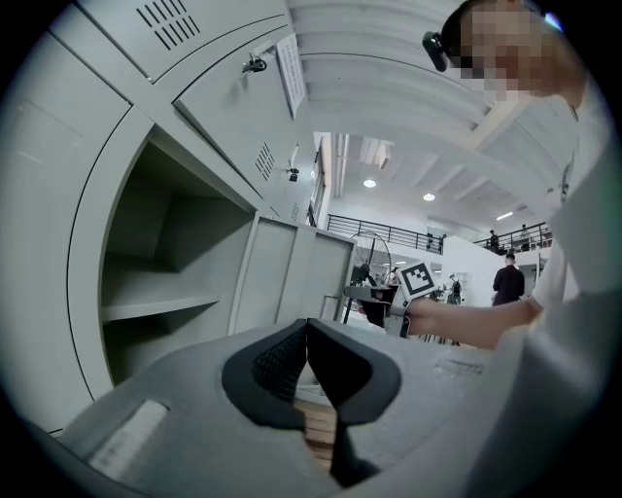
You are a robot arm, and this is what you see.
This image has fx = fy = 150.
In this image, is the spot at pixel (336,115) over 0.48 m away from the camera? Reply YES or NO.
YES
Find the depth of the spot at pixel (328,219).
6.291 m
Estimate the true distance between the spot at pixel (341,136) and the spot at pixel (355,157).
1.087 m
